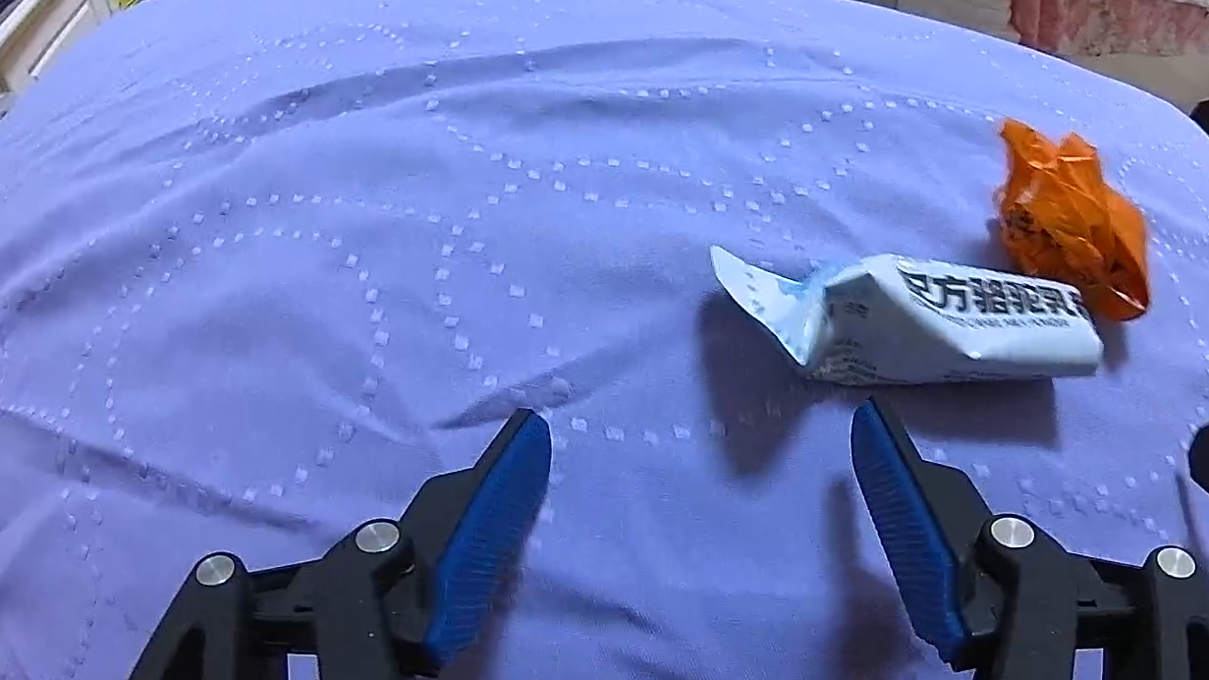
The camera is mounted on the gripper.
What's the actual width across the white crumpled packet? about 29 mm
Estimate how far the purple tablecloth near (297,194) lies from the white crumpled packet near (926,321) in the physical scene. about 183 mm
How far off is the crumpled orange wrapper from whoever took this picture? about 137 mm
